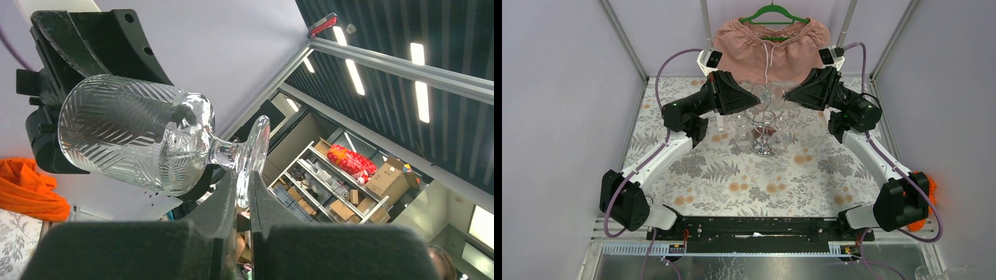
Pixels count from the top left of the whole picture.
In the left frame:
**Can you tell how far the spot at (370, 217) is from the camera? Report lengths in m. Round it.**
Somewhere near 3.5m.

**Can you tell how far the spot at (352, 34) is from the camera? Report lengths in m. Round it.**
Somewhere near 2.8m.

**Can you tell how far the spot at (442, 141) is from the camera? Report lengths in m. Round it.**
Somewhere near 3.1m.

